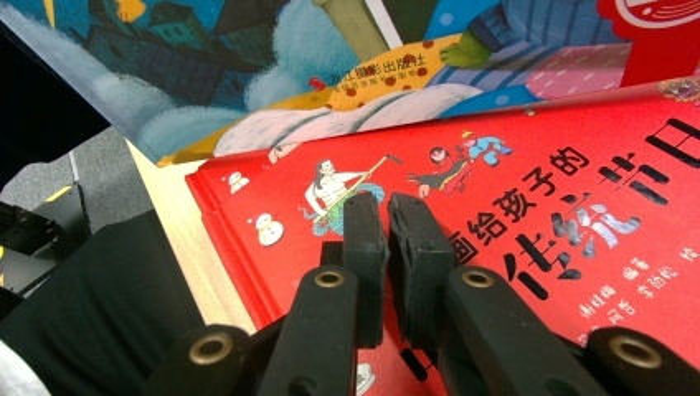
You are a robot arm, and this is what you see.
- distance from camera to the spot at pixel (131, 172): 1237 mm
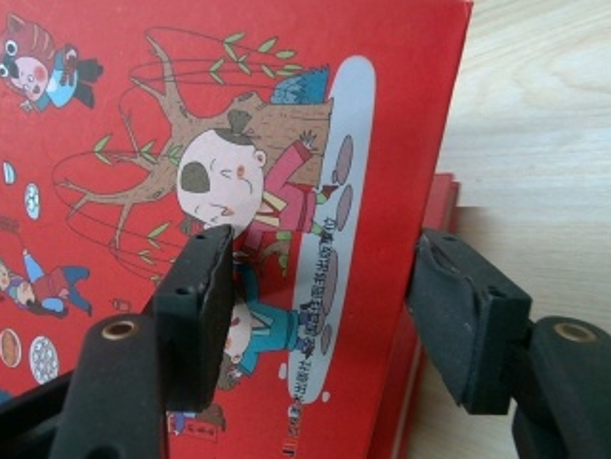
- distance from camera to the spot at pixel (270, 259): 96 mm
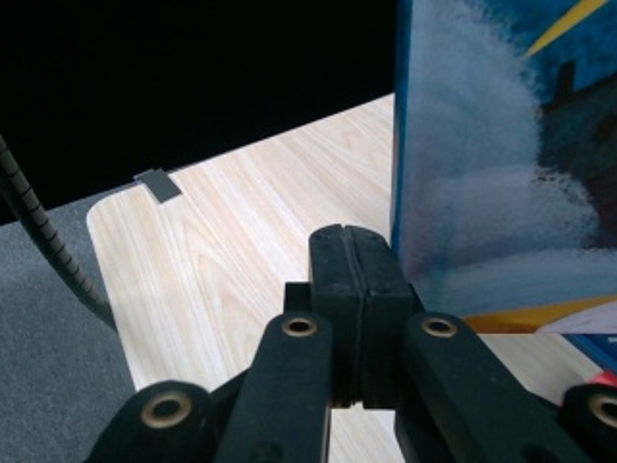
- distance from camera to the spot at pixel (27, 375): 924 mm
